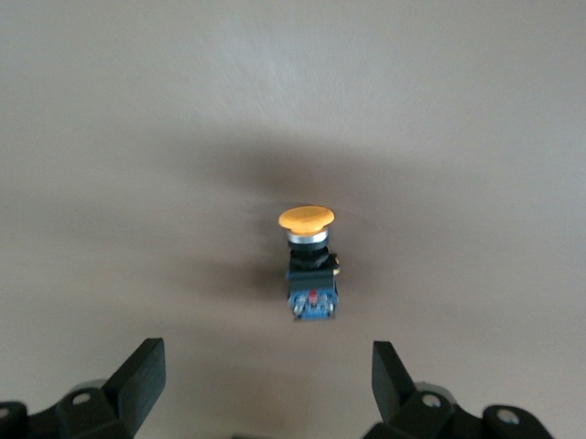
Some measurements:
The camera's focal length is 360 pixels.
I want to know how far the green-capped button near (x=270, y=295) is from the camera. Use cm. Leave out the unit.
green-capped button not found
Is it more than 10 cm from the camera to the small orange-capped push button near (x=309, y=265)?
yes
